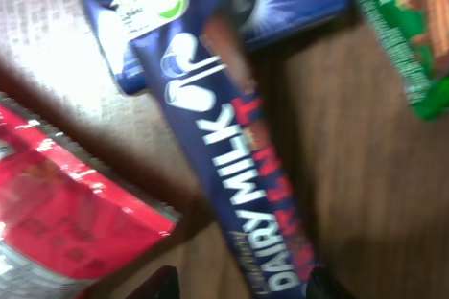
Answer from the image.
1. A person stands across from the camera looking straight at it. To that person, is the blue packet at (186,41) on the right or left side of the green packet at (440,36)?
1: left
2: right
2
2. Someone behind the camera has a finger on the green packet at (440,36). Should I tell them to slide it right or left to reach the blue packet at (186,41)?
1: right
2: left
2
